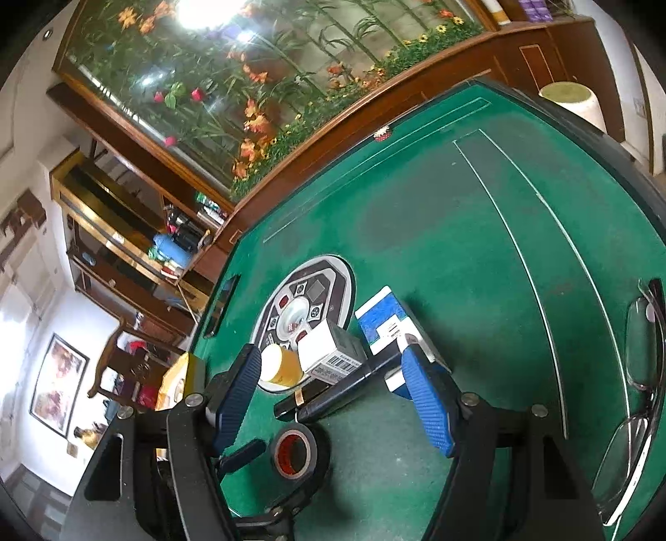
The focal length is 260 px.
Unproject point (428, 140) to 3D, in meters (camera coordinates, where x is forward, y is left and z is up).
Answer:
(0.343, -0.153, 0.223)

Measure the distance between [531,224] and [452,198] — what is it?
0.100 meters

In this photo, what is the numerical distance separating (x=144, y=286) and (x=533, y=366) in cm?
448.1

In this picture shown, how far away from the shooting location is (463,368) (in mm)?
150

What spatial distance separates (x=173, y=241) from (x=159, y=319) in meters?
2.174

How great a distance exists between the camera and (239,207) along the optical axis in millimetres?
1459

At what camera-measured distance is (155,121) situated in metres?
1.089

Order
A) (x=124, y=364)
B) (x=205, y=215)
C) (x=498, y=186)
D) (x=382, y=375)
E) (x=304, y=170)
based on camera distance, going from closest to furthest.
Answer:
1. (x=382, y=375)
2. (x=498, y=186)
3. (x=124, y=364)
4. (x=304, y=170)
5. (x=205, y=215)

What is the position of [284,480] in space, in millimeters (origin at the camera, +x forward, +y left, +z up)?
(186, 46, -192)

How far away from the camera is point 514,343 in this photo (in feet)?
0.434

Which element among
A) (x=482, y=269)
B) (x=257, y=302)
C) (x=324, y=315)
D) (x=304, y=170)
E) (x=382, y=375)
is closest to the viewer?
(x=382, y=375)

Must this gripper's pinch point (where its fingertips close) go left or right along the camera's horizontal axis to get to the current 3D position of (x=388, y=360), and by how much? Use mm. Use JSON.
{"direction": "right", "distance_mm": 35}

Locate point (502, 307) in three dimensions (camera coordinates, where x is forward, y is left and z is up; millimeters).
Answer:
(151, -121, -19)

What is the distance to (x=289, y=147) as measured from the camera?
47.92 inches

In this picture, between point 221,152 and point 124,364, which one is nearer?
point 124,364

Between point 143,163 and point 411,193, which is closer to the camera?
point 411,193

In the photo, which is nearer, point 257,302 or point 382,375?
point 382,375

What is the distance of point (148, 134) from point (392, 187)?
1688 millimetres

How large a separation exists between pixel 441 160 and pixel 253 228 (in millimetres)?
602

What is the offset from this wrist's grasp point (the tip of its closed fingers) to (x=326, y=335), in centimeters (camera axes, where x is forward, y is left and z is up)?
(6.3, 0.5, -0.6)

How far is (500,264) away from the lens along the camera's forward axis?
0.169 m

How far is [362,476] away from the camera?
0.148 metres

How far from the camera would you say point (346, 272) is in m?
0.302

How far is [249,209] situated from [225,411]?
1581mm

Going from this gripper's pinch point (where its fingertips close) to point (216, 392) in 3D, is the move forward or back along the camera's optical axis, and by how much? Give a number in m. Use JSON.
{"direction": "back", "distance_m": 0.053}

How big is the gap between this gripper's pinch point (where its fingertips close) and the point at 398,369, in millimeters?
50

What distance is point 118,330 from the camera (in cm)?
85.2
